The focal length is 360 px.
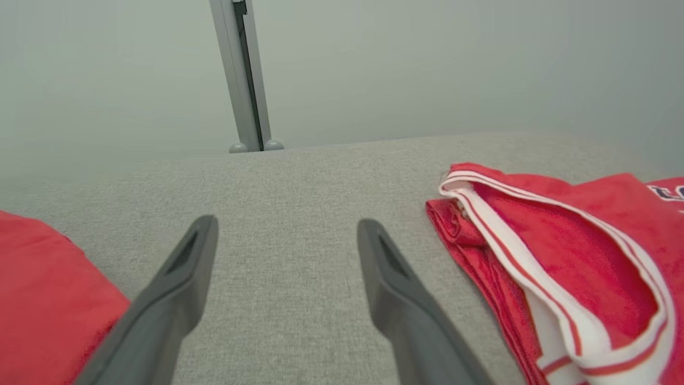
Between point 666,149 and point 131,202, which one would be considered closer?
point 131,202

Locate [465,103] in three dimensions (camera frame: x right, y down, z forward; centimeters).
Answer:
(21.7, -15.9, 67.8)

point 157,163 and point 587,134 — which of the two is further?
point 587,134

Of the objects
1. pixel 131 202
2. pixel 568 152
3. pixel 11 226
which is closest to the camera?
pixel 11 226

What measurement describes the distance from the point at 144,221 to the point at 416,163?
9.92 inches

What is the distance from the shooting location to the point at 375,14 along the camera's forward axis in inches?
23.09

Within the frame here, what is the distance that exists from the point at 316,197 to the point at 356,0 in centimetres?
40.9

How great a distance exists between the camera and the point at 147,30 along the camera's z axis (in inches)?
22.23

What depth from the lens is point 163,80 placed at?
612mm

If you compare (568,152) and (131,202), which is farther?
(568,152)

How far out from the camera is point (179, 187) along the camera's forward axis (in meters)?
0.327

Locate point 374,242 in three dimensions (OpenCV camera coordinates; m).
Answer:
(0.008, 0.013, 0.096)

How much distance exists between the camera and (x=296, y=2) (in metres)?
0.566

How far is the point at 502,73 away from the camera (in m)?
0.654

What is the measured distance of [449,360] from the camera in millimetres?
67

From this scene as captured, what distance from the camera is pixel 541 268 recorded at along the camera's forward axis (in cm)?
21.1

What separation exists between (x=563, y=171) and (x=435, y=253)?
0.172 metres

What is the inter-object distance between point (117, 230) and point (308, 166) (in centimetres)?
18.4

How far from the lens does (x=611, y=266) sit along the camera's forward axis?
20.6cm

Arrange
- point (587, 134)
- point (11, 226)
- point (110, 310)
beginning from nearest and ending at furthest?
point (110, 310), point (11, 226), point (587, 134)

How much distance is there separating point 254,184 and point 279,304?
14.8 centimetres

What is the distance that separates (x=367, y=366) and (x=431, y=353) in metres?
0.121

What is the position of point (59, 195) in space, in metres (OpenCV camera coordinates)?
(-0.289, 0.001, 0.326)
